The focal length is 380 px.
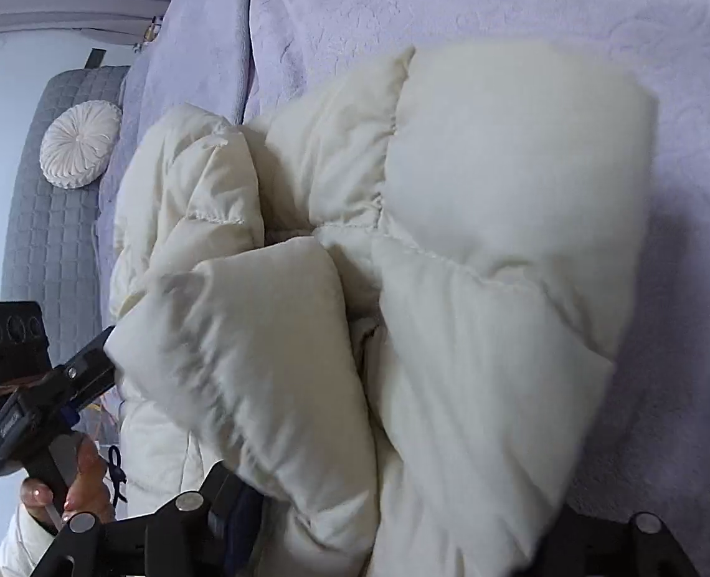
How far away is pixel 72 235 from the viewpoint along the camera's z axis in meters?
1.150

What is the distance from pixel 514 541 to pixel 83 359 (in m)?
0.232

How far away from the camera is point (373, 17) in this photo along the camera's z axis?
7.41 inches

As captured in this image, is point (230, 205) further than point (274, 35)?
No

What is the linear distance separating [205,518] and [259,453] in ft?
0.067

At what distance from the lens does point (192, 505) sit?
72mm

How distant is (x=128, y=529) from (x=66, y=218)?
61.00 inches

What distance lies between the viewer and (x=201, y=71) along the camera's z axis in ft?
1.395

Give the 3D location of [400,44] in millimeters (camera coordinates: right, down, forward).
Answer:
(22, -126, 166)

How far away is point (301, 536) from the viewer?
0.080 metres

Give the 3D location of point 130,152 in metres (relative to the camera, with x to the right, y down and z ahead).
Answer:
(-0.710, -0.450, 1.013)

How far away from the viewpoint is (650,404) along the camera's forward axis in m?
0.088

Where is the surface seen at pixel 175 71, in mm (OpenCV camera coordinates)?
(-313, -391, 540)

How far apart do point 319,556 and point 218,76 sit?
46.4cm

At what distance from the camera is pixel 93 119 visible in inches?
44.08

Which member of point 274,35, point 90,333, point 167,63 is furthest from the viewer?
point 90,333

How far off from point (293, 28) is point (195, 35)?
0.341 meters

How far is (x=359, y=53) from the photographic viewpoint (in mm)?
200

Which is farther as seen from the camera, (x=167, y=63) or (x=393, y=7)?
(x=167, y=63)

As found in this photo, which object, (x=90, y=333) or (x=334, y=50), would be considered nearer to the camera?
(x=334, y=50)

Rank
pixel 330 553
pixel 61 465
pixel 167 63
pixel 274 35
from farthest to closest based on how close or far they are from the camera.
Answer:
pixel 167 63 > pixel 274 35 > pixel 61 465 > pixel 330 553

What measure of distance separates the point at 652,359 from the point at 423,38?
6.33 inches

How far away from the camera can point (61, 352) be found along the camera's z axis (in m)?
1.055
